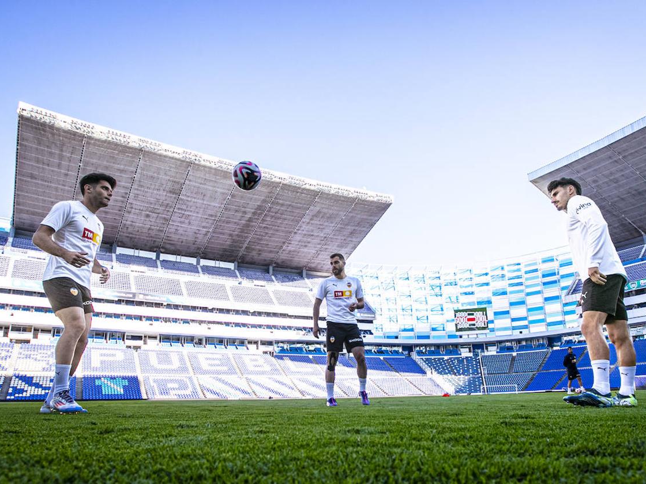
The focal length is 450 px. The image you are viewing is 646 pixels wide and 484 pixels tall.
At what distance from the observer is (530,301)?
4430 cm

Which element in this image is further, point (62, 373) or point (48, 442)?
point (62, 373)

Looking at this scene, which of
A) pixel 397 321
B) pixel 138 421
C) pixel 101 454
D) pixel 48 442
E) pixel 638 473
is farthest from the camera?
pixel 397 321

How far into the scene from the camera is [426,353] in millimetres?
47552

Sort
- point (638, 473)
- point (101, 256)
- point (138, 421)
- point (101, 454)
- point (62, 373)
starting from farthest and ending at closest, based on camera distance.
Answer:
point (101, 256), point (62, 373), point (138, 421), point (101, 454), point (638, 473)

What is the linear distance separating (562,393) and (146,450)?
2172 cm

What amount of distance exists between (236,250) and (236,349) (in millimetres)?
9263

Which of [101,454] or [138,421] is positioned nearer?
[101,454]

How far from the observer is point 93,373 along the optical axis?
2771cm

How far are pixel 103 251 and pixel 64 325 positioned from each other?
3808cm

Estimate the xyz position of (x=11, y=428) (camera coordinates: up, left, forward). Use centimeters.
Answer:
(-109, 182, 264)

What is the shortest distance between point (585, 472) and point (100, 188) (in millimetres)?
5018

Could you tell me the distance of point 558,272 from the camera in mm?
43351

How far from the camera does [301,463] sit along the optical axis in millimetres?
1506

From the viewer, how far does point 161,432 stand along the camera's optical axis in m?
2.48

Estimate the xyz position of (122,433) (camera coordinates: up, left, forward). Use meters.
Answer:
(-1.06, 1.11, 2.50)

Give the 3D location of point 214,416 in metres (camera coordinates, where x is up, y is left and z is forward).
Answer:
(-1.54, 0.96, 3.98)

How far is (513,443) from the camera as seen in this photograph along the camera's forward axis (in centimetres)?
185

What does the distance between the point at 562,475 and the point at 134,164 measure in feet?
109

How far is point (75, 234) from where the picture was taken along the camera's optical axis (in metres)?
4.74

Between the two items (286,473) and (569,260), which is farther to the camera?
(569,260)

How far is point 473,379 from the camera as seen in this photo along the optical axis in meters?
42.0

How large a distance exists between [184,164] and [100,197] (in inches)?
1121
